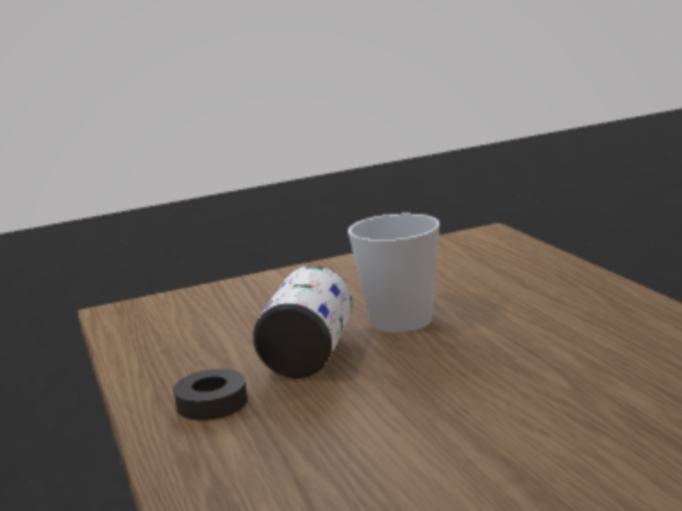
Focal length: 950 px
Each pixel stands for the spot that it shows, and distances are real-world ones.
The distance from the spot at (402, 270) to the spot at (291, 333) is 5.4 inches.
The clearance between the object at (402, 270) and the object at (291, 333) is 0.7 inches.
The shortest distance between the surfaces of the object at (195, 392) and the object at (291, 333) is 1.0 inches.
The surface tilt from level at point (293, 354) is 90°.
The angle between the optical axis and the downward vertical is 72°.
